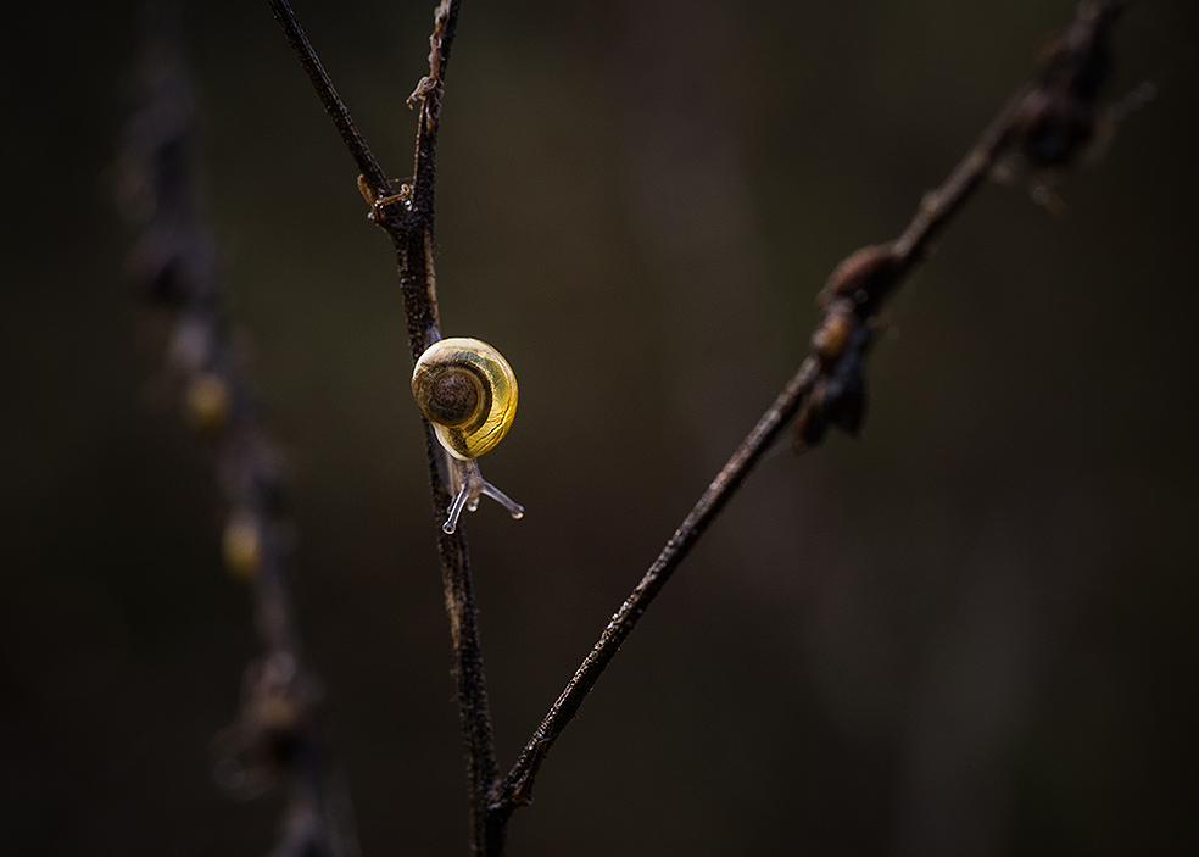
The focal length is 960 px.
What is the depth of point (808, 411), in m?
0.086
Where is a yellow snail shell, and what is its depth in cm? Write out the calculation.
Position in the image: (466, 412)
Edge pixels: (458, 337), (475, 507)
Size in pixels = sqrt((475 - 458)^2 + (507 - 337)^2) = 171 px
Physical size: about 1.6 cm
Depth = focal length * physical size / size in pixels = 960 * 1.6 / 171 = 9.0 cm
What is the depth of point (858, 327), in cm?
8.6
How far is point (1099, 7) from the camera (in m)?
0.086
